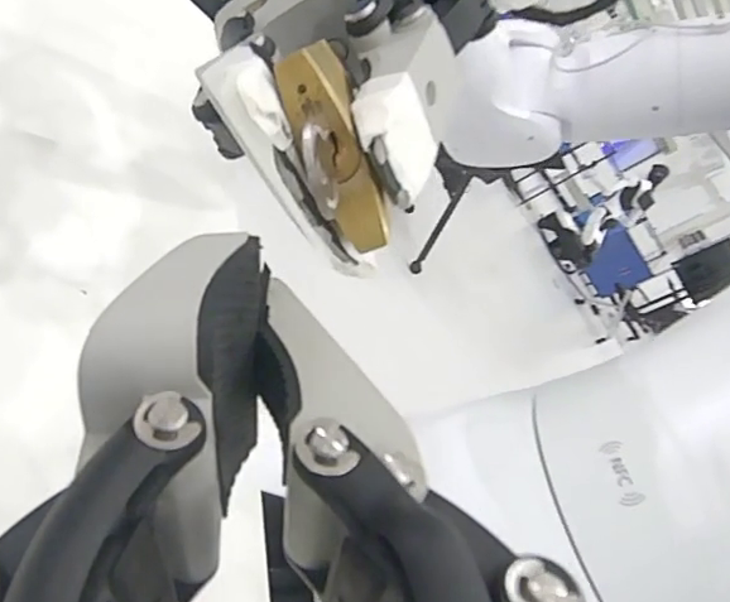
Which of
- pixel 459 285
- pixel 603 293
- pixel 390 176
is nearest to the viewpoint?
pixel 390 176

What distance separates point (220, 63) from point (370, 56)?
0.125 ft

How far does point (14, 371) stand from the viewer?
0.852 ft

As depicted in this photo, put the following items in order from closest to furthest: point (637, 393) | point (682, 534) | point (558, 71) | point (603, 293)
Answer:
point (682, 534) < point (637, 393) < point (558, 71) < point (603, 293)

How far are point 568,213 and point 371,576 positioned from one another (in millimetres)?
6074

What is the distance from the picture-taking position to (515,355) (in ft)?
12.253

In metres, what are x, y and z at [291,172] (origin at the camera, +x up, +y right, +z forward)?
(0.027, -0.016, 0.127)

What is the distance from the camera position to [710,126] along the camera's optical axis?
0.519 meters

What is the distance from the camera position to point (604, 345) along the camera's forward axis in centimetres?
578.2

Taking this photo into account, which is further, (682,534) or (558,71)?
(558,71)

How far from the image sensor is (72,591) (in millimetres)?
63

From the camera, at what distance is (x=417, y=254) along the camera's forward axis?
10.075 feet

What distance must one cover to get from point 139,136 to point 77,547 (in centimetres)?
41.2

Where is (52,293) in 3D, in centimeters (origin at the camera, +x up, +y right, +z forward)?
(0.4, -16.5, 29.8)

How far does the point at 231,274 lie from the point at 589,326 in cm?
642.1

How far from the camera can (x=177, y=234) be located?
41.5 cm

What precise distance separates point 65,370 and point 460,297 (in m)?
3.142

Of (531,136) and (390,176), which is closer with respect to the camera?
(390,176)

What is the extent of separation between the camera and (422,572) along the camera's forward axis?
0.240 feet

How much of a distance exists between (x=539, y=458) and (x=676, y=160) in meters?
5.868

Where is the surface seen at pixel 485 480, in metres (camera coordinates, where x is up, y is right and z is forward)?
(-0.116, 0.077, 0.411)

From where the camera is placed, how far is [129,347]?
0.094m

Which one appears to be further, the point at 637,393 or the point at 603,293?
the point at 603,293
